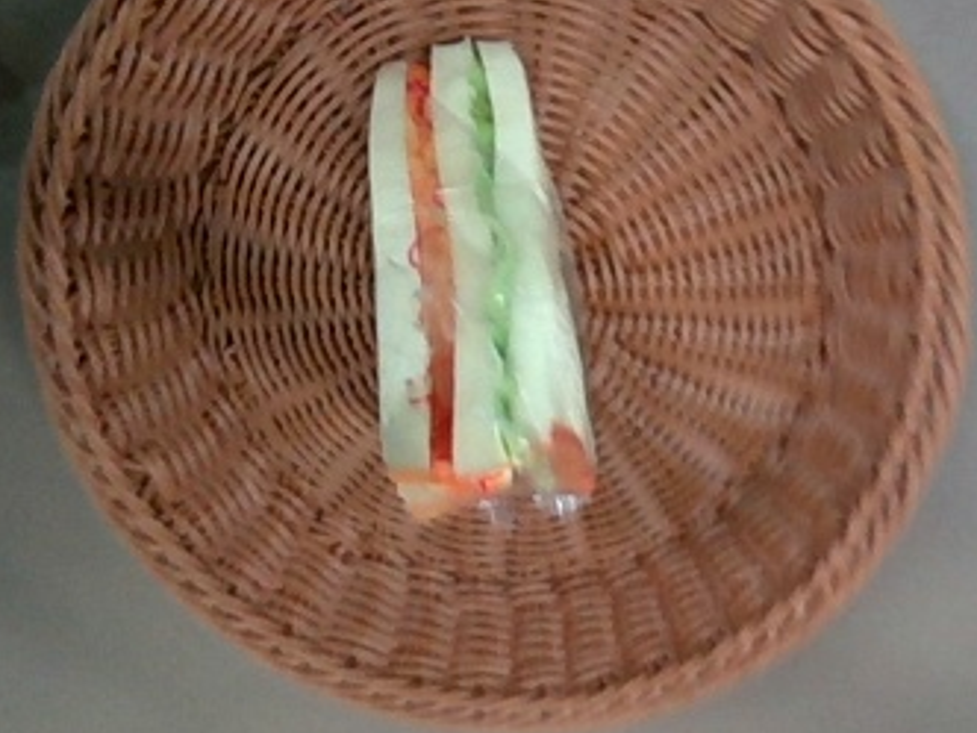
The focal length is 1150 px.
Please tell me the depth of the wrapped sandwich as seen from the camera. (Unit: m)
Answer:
0.294
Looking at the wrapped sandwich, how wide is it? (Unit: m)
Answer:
0.050
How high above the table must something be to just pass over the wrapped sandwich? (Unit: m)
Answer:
0.130
